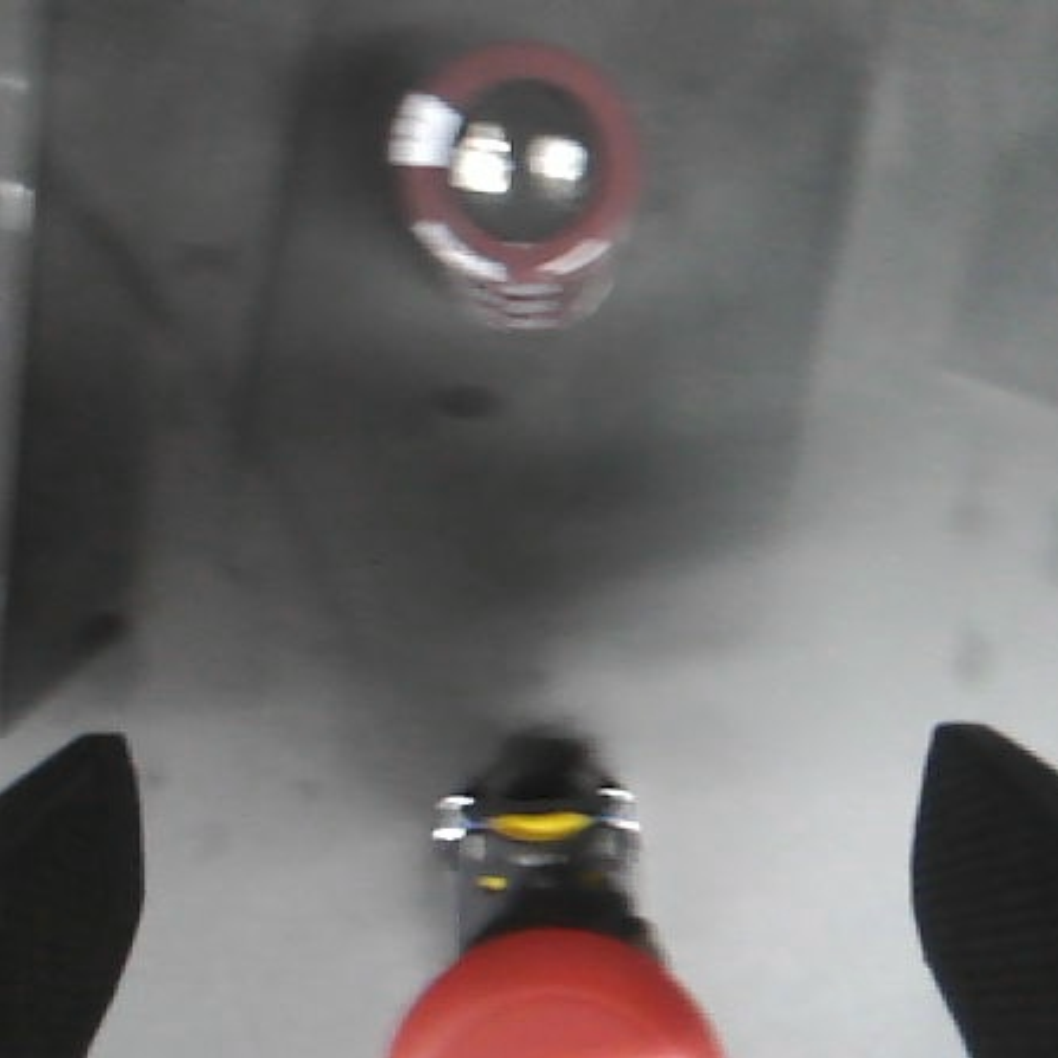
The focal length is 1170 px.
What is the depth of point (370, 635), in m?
0.20
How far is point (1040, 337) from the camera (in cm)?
20.5
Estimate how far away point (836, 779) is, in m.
0.20
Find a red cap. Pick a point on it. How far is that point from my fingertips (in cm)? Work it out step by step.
Where the fingertips would meet: at (535, 809), depth ≈ 12.0 cm
Red cap: at (555, 1030), depth ≈ 12.7 cm
Ahead = object depth - fingertip depth = 12.7 - 12.0 = 0.7 cm
Right of the fingertips ≈ 0.2 cm
Down from the fingertips ≈ 2.6 cm
Straight-line distance = sqrt(ahead^2 + right^2 + down^2) = sqrt(0.7^2 + 0.2^2 + 2.6^2) = 2.7 cm
